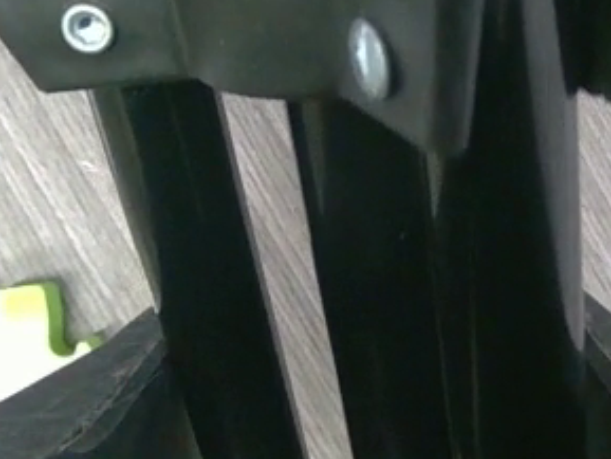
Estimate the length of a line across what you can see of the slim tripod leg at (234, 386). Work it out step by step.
Real size: about 1.2 cm
Edges: (185, 400), (283, 374)
Apparent size = sqrt((283 - 185)^2 + (400 - 374)^2) = 101 px
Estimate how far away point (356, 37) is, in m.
0.073
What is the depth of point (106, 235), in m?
0.242
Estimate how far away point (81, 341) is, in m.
0.238
